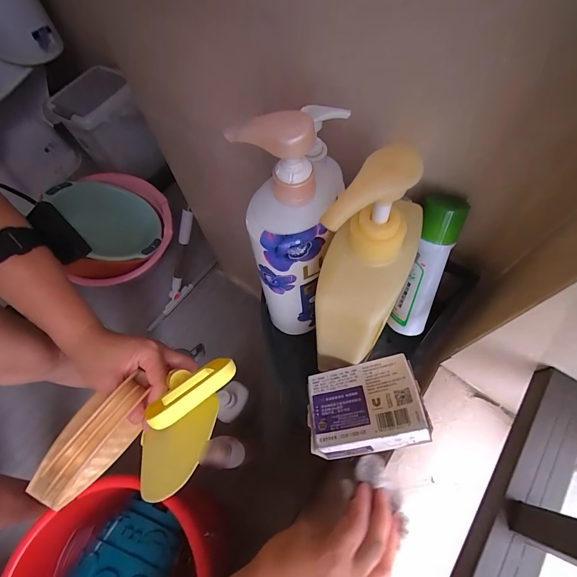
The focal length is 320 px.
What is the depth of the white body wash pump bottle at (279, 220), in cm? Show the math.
Edge pixels: (258, 115), (307, 332)
Physical span ~ 21.3 cm
Span in pixels = sqrt((307 - 258)**2 + (332 - 115)**2) = 222 px
Depth = focal length * physical span / span in pixels = 320 * 21.3 / 222 = 30.7 cm
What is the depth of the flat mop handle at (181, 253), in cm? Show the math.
Edge pixels: (188, 207), (173, 299)
Physical span ~ 26.3 cm
Span in pixels = sqrt((188 - 173)**2 + (299 - 207)**2) = 93 px
Depth = focal length * physical span / span in pixels = 320 * 26.3 / 93 = 90.5 cm
